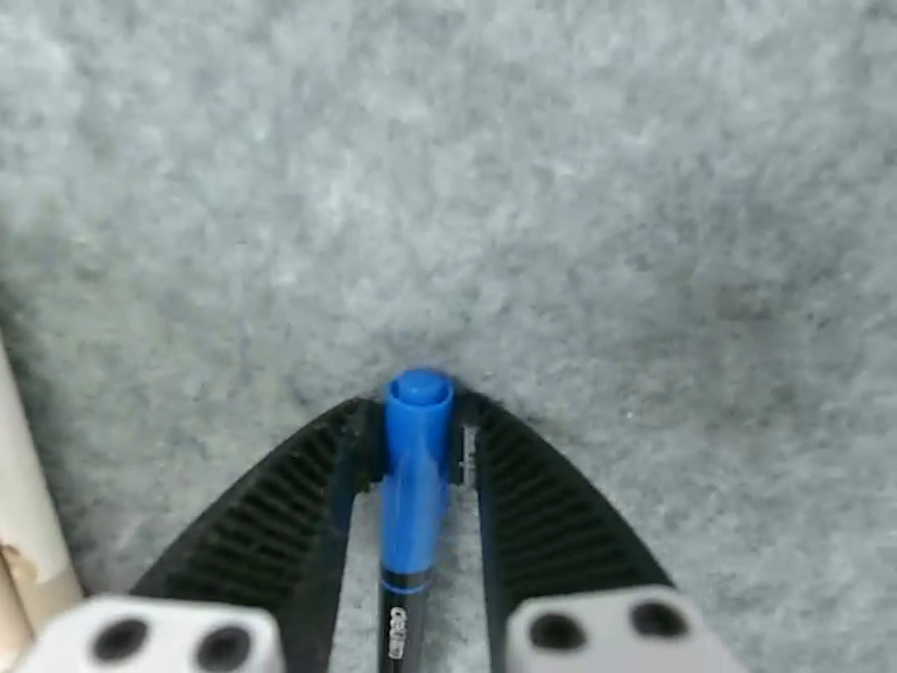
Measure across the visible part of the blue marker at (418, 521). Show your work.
Real size ≈ 1.1 cm
Opposite edges: (381, 520), (440, 523)
Size in the image = sqrt((440 - 381)^2 + (523 - 520)^2) = 59 px
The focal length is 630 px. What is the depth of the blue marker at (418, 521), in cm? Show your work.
Distance = focal length * real size / size in the image = 630 * 1.1 / 59 = 11.7 cm
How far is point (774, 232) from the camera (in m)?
0.097
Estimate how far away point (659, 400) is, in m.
0.112
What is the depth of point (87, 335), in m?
0.110
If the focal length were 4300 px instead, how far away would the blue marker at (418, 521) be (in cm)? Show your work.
Distance = focal length * real size / size in the image = 4300 * 1.1 / 59 = 80.2 cm
